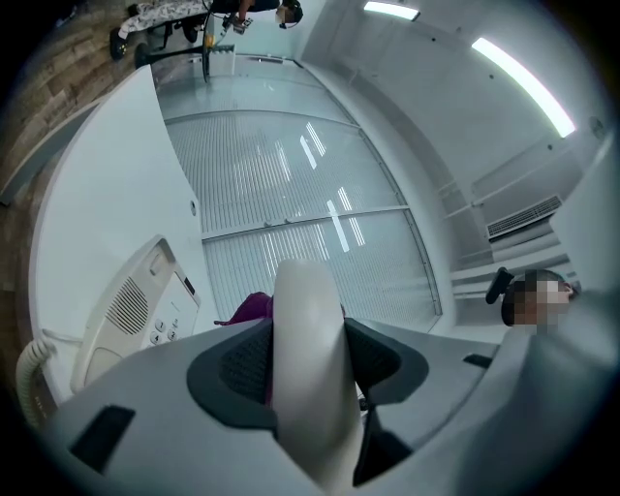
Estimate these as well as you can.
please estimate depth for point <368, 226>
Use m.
About 0.982 meters
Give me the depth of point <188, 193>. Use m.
About 0.473 meters
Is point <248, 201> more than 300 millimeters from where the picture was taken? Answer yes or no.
Yes
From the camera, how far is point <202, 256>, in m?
About 0.543 meters
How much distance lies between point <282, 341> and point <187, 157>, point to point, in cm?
About 109.0 centimeters
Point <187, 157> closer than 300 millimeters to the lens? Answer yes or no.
No
